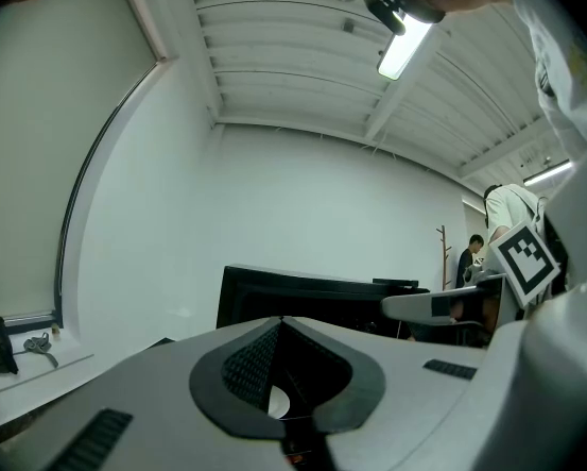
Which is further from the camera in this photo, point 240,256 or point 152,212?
point 240,256

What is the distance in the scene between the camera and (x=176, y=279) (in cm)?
129.4

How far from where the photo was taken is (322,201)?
1651 millimetres

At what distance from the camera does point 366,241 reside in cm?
165.3

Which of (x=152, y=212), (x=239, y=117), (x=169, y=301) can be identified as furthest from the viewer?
(x=239, y=117)

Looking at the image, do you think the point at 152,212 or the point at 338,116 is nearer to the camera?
the point at 152,212

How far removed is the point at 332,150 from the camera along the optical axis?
5.861ft

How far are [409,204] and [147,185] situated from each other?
2.69 metres

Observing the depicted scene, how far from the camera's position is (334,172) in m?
1.74

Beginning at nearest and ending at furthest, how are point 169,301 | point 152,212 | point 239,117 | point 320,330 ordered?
point 320,330 → point 152,212 → point 169,301 → point 239,117

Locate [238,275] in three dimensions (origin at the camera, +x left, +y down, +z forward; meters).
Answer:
(0.078, 0.057, 0.214)

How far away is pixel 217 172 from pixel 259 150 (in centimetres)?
52.7

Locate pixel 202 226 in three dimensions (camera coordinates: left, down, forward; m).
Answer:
(0.891, -0.089, 1.426)

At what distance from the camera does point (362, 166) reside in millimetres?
1813

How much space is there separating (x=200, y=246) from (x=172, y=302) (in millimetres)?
637

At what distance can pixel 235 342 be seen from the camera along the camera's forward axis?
0.221 ft

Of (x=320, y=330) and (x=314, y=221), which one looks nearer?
(x=320, y=330)

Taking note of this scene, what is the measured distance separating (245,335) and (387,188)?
2.21 meters

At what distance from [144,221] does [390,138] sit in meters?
2.81

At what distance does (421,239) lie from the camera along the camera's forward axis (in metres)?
1.78

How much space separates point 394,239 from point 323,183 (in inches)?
40.87

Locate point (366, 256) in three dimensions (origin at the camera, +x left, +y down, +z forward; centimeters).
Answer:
(-77.7, 22.0, 162.5)

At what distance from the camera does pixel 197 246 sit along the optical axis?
4.570 ft
